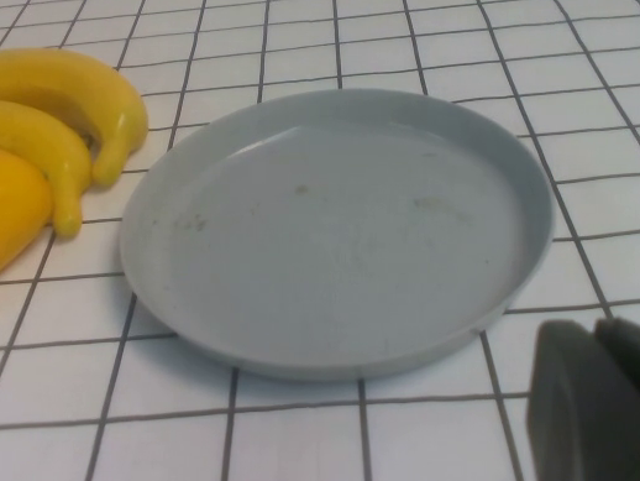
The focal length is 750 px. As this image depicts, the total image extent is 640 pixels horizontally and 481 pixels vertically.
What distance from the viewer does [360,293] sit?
1.046 feet

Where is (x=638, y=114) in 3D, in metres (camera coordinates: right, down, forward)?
(0.166, -0.066, 0.399)

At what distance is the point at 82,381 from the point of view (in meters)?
0.301

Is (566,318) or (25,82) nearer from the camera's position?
(566,318)

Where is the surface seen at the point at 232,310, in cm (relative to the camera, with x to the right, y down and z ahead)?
(-3.7, 3.0, 31.9)

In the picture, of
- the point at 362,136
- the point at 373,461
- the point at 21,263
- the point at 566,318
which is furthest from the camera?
the point at 362,136

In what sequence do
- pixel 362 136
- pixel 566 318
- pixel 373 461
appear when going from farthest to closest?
pixel 362 136
pixel 566 318
pixel 373 461

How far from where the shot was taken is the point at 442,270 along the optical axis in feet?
1.064

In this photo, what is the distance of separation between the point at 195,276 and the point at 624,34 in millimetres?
307

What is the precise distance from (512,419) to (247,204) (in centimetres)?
16.8

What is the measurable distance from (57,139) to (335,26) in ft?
0.697

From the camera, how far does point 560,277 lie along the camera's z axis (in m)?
0.317

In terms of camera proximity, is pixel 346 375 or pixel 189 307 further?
pixel 189 307

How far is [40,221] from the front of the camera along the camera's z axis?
1.178 feet

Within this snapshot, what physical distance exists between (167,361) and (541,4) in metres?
0.355

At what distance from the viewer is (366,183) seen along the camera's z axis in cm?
37.5

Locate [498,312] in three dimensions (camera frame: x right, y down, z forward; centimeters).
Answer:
(6.8, 2.7, 28.9)

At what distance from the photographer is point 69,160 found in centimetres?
38.3

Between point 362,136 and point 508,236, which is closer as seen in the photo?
point 508,236

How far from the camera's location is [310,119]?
41.2cm

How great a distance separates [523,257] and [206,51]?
0.279m

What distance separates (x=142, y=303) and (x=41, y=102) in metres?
0.190

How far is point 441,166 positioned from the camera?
1.241 ft
